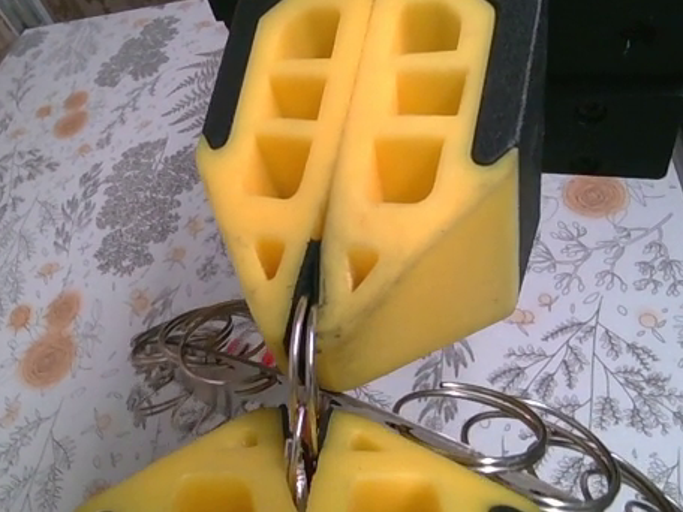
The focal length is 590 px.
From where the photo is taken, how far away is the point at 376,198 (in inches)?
3.39

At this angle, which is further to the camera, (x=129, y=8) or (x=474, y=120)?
(x=129, y=8)

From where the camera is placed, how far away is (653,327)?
342 mm

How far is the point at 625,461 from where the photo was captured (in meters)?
0.292

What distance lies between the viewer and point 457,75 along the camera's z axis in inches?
3.32

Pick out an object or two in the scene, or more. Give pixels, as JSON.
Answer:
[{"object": "keyring", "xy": [303, 351]}]

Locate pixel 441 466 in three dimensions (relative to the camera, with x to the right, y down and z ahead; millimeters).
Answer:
(12, 26, 75)

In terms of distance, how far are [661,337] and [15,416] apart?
41.1 cm

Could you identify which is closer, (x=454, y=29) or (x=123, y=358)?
(x=454, y=29)

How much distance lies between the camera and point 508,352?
35.0 centimetres

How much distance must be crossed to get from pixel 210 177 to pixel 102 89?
0.598m

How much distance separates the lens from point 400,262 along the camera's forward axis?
7.7 centimetres

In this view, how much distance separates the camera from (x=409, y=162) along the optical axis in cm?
8.6

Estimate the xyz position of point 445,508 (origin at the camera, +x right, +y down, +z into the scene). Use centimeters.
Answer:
(1.2, 2.9, 7.0)

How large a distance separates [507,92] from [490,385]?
0.283 m

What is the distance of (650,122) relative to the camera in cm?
12.5

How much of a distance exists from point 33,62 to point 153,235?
0.389m

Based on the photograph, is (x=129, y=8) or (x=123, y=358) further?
(x=129, y=8)
